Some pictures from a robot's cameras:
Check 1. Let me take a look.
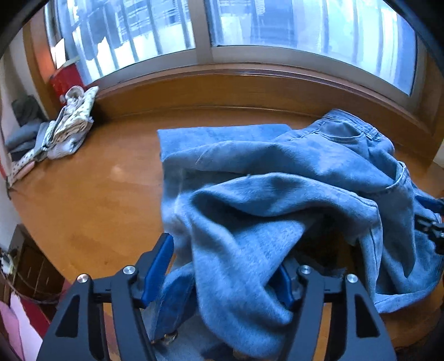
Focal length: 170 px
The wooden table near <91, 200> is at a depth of 21.8cm.
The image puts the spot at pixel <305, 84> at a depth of 25.0cm.
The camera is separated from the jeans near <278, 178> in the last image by 9.8cm.
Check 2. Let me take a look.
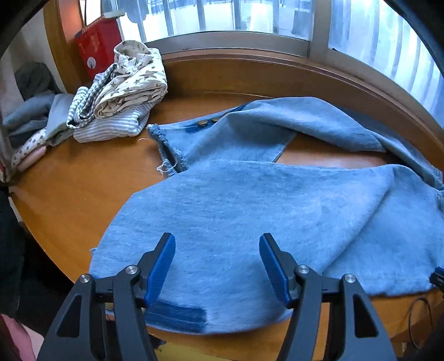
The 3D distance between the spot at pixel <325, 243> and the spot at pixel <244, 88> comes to 31.0cm.
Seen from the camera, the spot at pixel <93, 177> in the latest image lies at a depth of 21.9cm.
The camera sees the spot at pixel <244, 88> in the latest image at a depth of 29.9cm.
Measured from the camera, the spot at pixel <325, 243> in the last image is 12.7cm away.
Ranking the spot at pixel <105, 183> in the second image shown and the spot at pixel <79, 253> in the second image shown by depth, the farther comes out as the spot at pixel <105, 183> in the second image shown.
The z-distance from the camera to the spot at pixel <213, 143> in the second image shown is 22.2cm.
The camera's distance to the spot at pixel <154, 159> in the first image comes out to 25.2cm.
